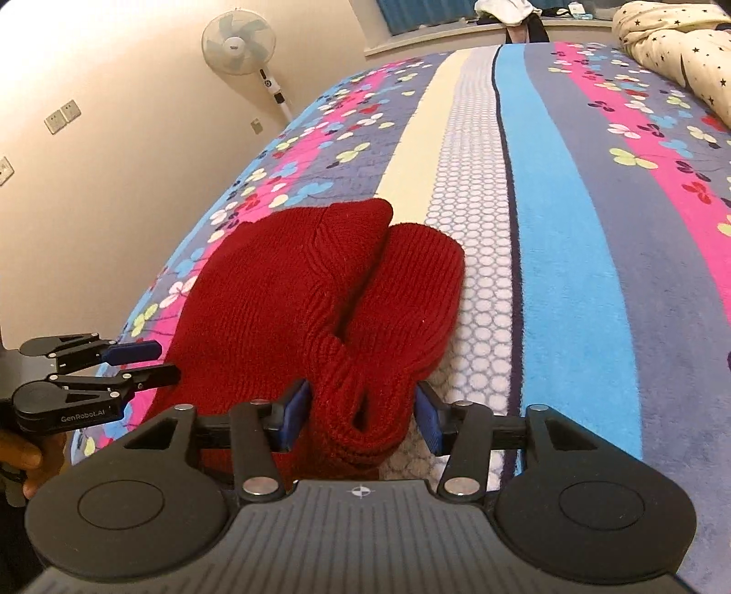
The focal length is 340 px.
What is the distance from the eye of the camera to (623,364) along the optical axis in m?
0.20

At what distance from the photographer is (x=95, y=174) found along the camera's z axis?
106.1 centimetres

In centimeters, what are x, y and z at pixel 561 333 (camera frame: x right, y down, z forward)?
(16.2, 2.2, 24.5)

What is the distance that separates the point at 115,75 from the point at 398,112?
4.689 feet

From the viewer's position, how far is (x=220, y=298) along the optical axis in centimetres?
28.0

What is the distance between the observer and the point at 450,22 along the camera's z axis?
5.841 ft

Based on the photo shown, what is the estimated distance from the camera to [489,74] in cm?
77.8

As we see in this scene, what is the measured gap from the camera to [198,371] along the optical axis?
25.6cm

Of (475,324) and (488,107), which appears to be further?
(488,107)

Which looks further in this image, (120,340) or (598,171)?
(120,340)

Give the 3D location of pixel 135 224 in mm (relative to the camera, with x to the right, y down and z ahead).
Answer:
(-1033, -373, 1286)

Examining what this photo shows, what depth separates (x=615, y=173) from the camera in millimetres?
345

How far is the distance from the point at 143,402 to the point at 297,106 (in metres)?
2.15

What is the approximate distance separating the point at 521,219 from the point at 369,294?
0.701ft

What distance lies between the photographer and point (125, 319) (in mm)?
1259

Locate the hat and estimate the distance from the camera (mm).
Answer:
(283, 283), 254 mm

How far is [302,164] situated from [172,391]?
599 millimetres

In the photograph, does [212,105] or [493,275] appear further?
[212,105]
